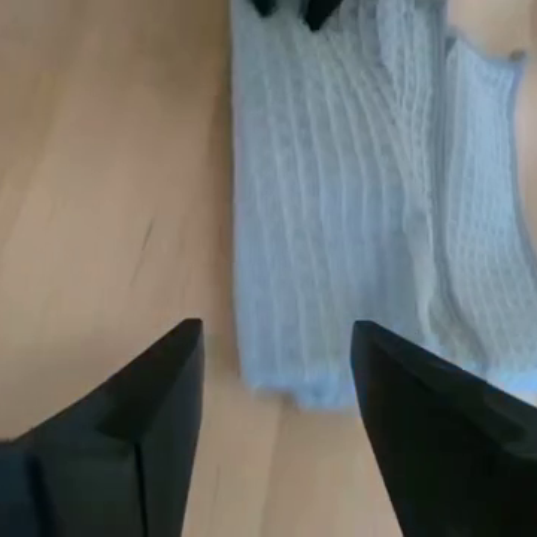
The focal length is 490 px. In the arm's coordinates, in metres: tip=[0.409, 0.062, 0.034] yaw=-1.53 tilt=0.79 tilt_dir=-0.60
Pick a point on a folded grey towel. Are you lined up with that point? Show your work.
Folded grey towel: pixel (373, 211)
Where the gripper would land if it went straight down: (180, 358)
Gap right in the image ≈ 0.069 m
Gap up in the image ≈ 0.055 m
Image right, in the arm's axes = (cos(yaw), sin(yaw)) = (cos(-1.53), sin(-1.53)) = (0.041, -0.999)
Image up, in the arm's axes = (-sin(yaw), cos(yaw)) = (0.999, 0.041)
Move = gap right * image right + gap up * image up = 0.069 * (0.041, -0.999) + 0.055 * (0.999, 0.041) = (0.058, -0.067) m
Goal = tip + move = (0.409, 0.062) + (0.058, -0.067) = (0.467, -0.005) m
Length of the move = sqrt(0.058^2 + (-0.067)^2) = 0.089 m
Lined up (within 0.02 m)? 0.089 >= 0.02, so no
